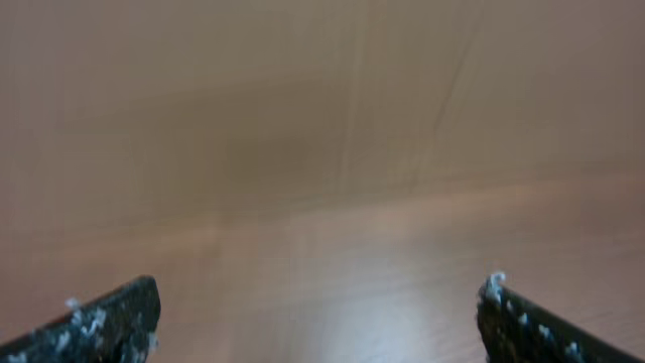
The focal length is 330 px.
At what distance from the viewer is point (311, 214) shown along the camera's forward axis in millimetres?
611

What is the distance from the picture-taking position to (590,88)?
1.588 feet

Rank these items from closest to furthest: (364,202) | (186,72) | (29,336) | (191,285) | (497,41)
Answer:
(29,336) → (186,72) → (497,41) → (191,285) → (364,202)

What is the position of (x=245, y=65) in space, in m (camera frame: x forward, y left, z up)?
(0.365, 0.087, 0.130)

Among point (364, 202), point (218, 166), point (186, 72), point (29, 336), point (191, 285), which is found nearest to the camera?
point (29, 336)

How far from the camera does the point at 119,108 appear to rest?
0.385 m

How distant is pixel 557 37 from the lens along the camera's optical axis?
0.401m

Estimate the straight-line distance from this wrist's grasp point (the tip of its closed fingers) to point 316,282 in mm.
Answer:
462

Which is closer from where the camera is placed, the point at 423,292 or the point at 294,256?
the point at 423,292

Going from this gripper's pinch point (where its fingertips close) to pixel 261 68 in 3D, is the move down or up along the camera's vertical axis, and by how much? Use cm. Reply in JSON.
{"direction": "up", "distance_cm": 16.3}

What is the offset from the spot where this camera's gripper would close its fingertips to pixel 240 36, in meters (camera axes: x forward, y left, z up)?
(0.243, 0.085, 0.184)

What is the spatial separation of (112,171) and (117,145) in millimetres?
61

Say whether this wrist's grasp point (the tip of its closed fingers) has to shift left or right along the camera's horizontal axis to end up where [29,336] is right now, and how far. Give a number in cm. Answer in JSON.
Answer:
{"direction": "left", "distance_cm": 5.3}

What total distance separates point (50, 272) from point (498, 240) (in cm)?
77.5

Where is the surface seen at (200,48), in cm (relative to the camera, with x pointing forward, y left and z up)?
(34.1, 13.0, 13.9)

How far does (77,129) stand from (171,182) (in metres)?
0.144

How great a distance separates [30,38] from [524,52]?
54.3 cm

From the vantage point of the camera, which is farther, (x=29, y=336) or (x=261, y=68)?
(x=261, y=68)

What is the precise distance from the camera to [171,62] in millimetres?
348

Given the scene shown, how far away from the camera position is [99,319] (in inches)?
2.75

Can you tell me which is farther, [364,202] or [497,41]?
[364,202]

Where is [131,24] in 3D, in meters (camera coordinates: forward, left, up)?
(0.311, 0.184, 0.151)

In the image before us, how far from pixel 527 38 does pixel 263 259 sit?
1.627 ft

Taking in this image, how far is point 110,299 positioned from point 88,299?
58.0cm

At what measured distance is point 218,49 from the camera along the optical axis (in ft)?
1.133

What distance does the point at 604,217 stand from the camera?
0.602 m

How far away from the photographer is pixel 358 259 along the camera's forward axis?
22.06 inches
